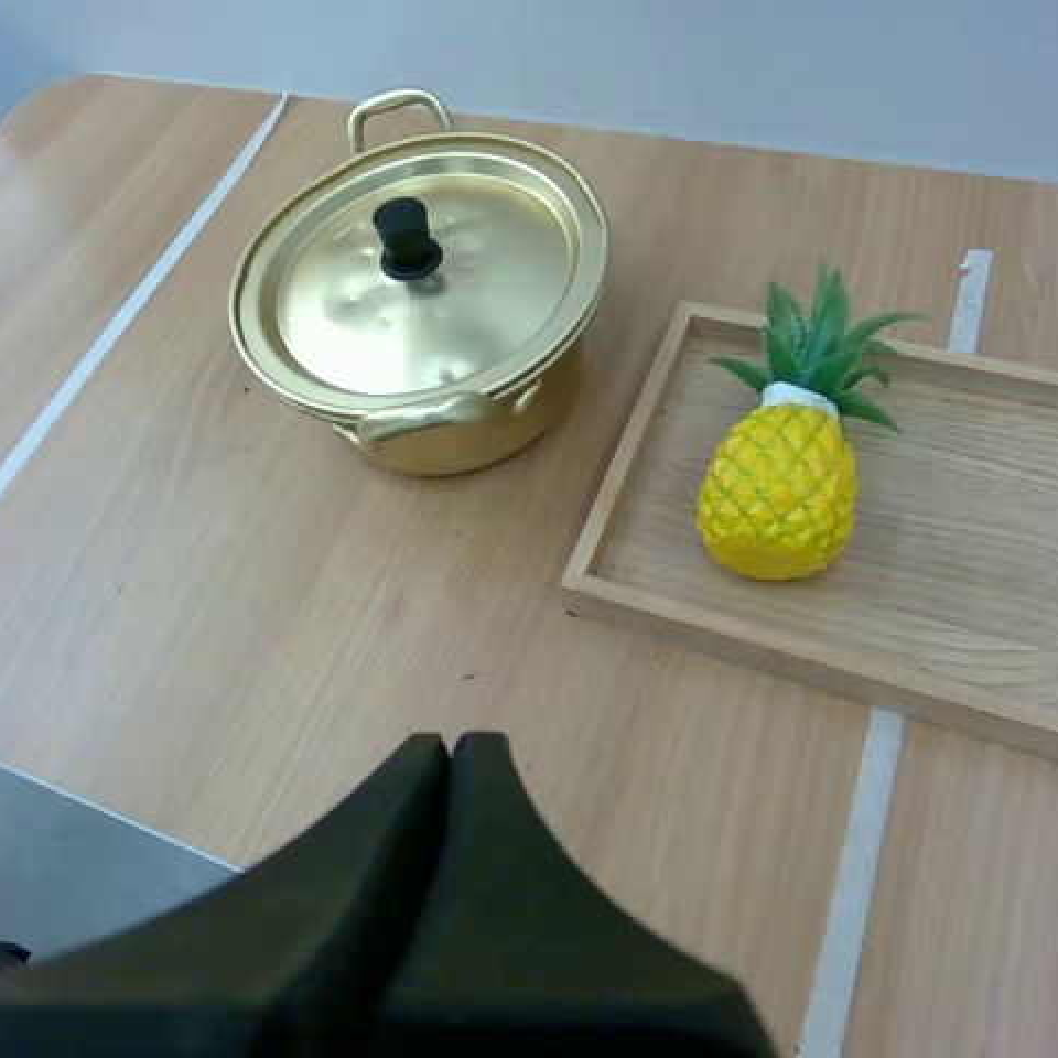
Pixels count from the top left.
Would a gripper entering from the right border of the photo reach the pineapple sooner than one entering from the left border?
yes
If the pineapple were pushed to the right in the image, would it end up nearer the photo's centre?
no
